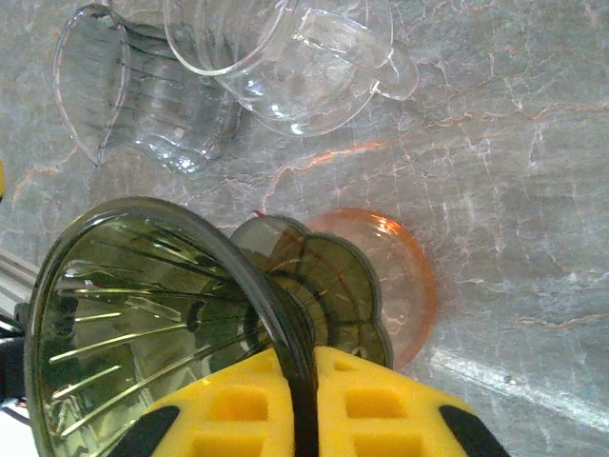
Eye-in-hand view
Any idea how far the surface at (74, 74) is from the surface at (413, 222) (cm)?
~24.0 centimetres
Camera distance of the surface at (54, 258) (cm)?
~11.4 centimetres
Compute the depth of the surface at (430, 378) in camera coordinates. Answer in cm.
~22.1 centimetres
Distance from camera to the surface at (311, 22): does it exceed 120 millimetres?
Yes
